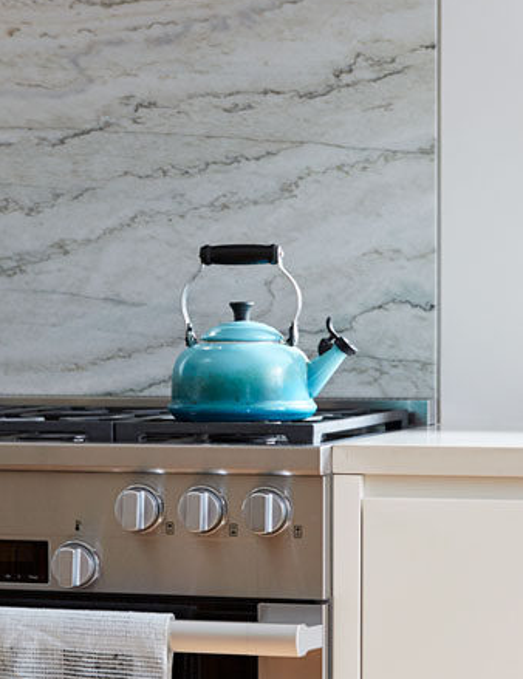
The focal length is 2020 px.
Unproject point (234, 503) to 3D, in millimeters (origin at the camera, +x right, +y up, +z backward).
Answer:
(-35, -211, -2592)

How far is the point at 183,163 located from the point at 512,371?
0.63 meters

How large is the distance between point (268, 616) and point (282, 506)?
14 centimetres

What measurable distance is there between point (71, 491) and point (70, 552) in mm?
82

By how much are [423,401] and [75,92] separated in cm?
77

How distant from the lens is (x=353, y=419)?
2.81m

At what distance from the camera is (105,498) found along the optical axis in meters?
2.63

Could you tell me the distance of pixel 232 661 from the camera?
2.60 meters

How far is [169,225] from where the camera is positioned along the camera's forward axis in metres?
3.29

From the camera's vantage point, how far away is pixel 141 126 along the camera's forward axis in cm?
330

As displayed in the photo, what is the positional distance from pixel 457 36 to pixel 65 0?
0.65 meters

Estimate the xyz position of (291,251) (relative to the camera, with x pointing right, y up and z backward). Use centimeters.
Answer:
(5, 14, -325)

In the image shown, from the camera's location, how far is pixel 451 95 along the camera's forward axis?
3.22m

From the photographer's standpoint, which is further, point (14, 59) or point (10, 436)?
point (14, 59)

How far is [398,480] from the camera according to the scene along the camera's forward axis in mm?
2619

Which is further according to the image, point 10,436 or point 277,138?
point 277,138

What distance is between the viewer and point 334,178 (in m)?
3.23

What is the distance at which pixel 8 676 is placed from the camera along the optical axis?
8.48ft

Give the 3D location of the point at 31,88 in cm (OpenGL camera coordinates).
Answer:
(-38, 42, -335)

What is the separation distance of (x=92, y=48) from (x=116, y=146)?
0.55ft

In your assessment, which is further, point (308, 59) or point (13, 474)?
point (308, 59)
